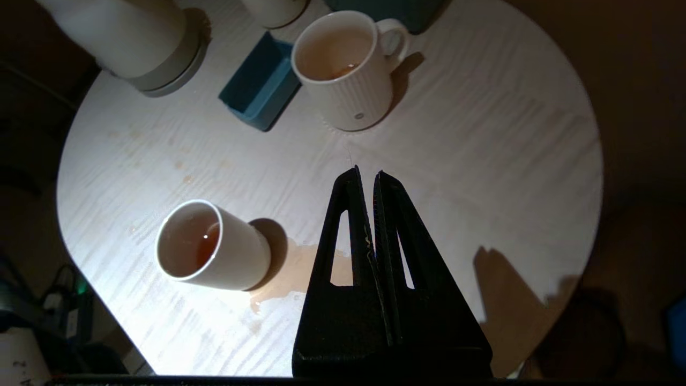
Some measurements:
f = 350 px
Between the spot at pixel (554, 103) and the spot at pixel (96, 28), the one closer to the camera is the spot at pixel (554, 103).
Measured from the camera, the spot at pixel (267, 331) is 357 millimetres away.
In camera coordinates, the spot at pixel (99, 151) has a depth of 558 millimetres.
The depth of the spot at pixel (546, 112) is 356 millimetres.
